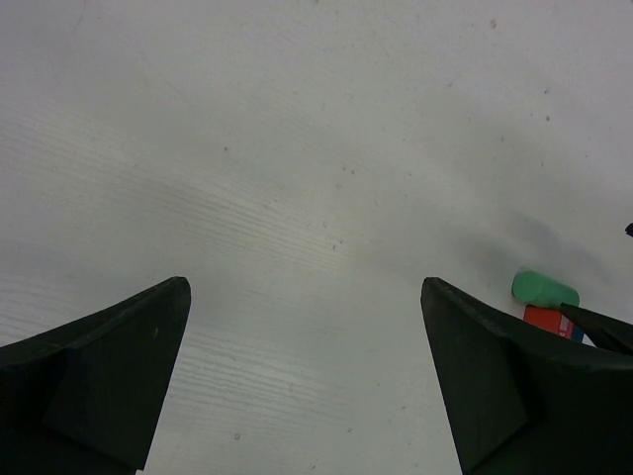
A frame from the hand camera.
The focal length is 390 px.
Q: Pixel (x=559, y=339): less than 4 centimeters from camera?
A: nope
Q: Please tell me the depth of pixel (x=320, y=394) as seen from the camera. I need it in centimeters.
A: 27.9
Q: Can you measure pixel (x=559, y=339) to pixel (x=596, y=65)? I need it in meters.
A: 0.476
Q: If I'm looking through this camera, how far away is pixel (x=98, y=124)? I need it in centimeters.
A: 22.0
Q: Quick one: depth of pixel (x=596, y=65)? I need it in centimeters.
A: 42.4
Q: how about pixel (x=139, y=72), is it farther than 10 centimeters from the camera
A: yep
